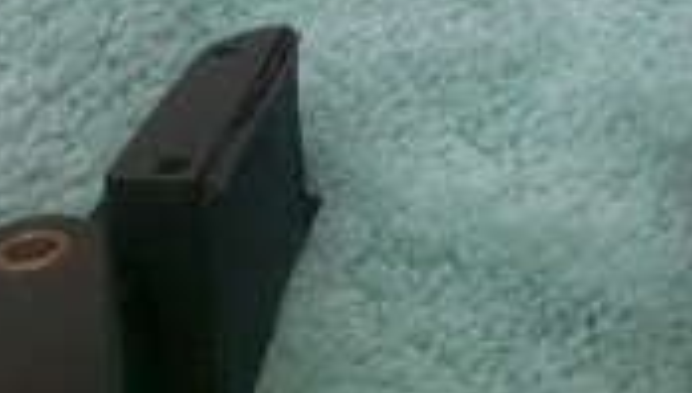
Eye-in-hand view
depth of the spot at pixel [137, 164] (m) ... 0.075
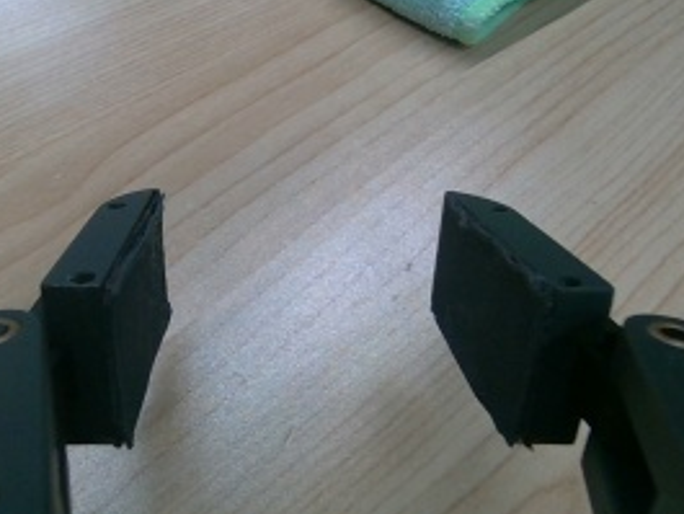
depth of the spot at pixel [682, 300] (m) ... 0.147
